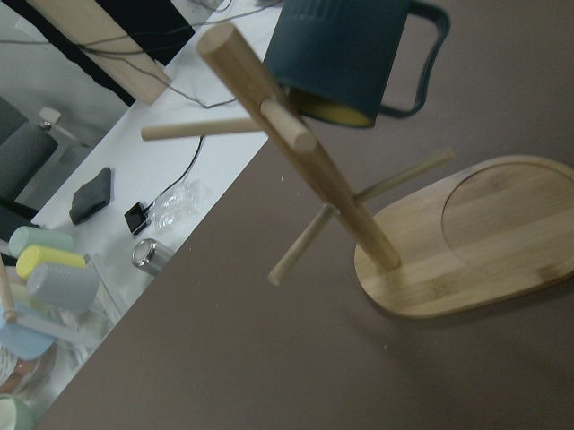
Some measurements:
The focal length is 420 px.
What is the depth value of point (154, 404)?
47.3cm

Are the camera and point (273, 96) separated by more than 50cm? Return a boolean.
false

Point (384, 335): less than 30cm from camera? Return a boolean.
false

